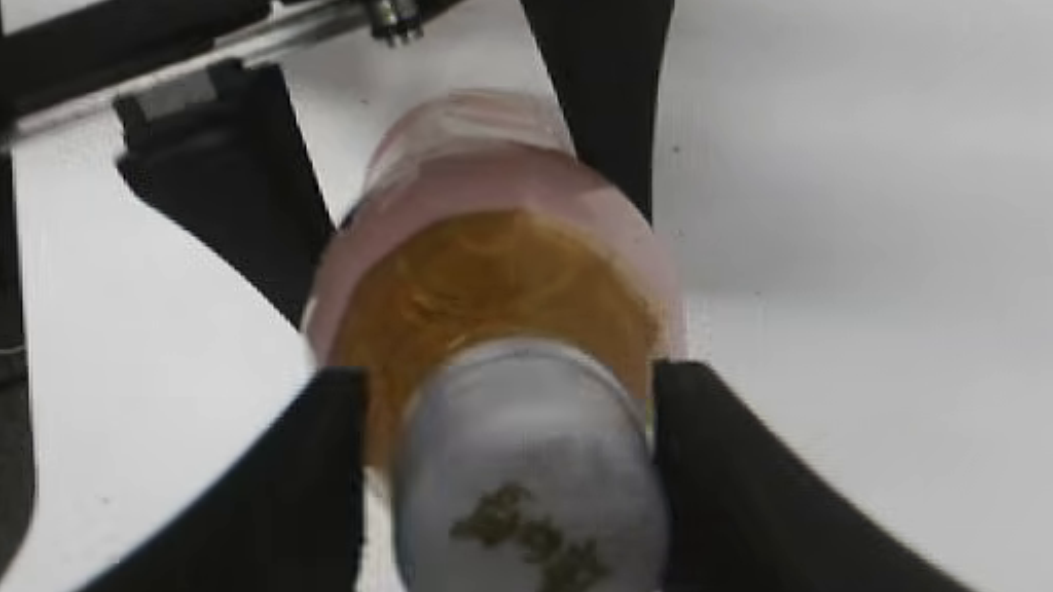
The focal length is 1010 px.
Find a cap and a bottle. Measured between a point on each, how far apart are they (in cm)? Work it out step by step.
Cap: at (525, 484), depth ≈ 9.6 cm
Bottle: at (498, 288), depth ≈ 13.0 cm
Offset in the image plane ≈ 1.7 cm
Depth offset = 13.0 - 9.6 = 3.4 cm
Total distance = √(offset in the image plane² + depth offset²) = √(1.7² + 3.4²) = 3.8 cm
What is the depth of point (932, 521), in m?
0.341
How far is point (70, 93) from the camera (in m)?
0.169
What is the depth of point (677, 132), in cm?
31.9
